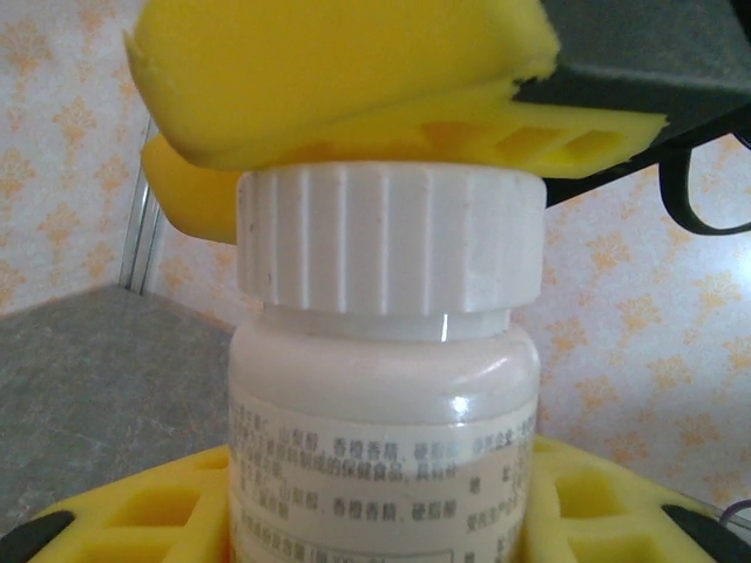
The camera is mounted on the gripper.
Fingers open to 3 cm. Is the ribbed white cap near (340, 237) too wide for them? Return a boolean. false
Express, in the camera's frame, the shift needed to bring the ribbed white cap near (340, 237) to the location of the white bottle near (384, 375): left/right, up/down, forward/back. right 0.5 cm, down 1.6 cm, forward 0.1 cm
